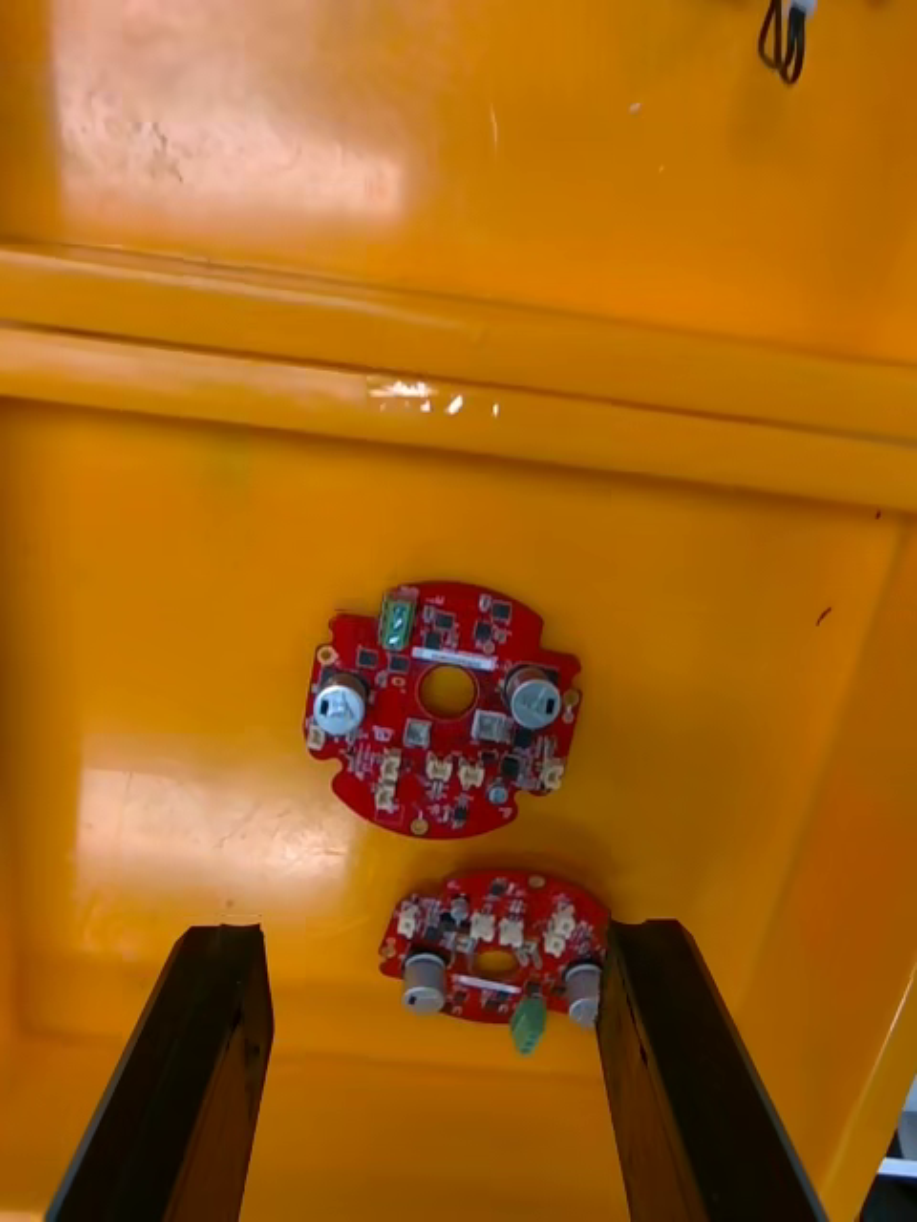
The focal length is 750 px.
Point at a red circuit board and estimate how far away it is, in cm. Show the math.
Pixel: (402, 766)
Edge pixels: (423, 834), (461, 585)
Size in the image = √((461 − 423)² + (834 − 585)²) = 252 px
Physical size ≈ 9.0 cm
Distance = focal length × physical size / size in the image = 750 × 9.0 / 252 = 26.8 cm
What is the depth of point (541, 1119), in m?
0.312
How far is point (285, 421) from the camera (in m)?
0.173
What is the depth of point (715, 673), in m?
0.262
